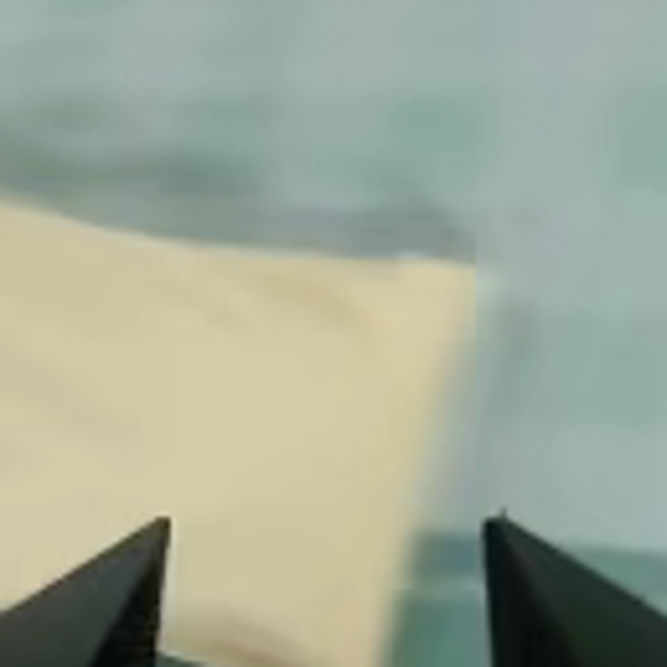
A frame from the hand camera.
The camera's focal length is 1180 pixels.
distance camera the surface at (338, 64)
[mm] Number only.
407
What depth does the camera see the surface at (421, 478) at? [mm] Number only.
376
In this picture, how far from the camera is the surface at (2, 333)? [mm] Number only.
422
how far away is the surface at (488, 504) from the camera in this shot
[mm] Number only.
368
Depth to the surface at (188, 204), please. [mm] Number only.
424
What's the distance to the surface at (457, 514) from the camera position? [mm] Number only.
372
